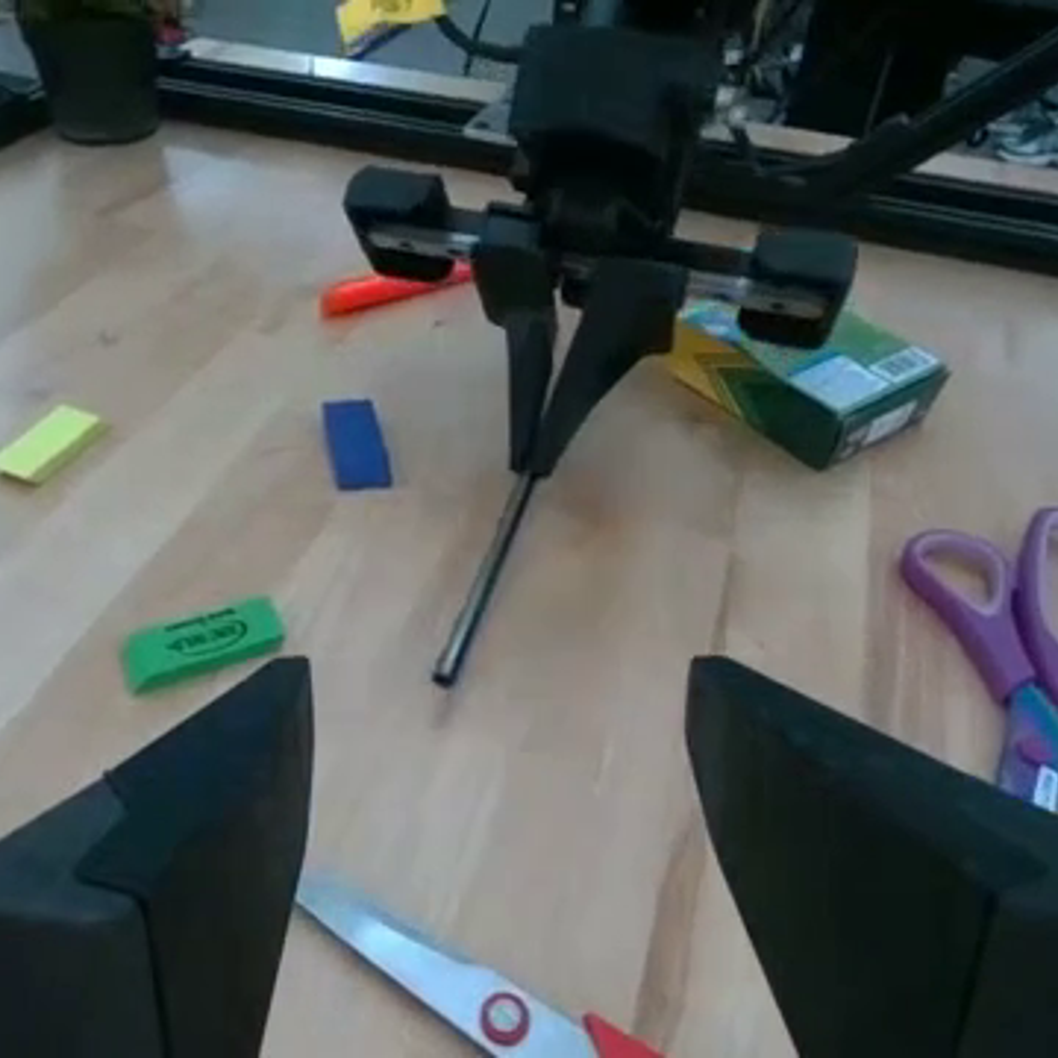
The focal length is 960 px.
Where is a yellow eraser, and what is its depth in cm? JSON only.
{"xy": [63, 436], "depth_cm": 36.9}
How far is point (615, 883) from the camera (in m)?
0.244
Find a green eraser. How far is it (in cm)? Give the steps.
Position in the image: (186, 648)
Edges: (125, 666), (276, 617)
Size in the image = √((276 − 125)² + (666 − 617)²) = 159 px
Physical size ≈ 4.8 cm
Distance = focal length × physical size ÷ size in the image = 960 × 4.8 ÷ 159 = 29.0 cm
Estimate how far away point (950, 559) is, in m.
0.341
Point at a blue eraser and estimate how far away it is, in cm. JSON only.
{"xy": [357, 439], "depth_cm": 37.5}
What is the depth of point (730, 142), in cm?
57.2
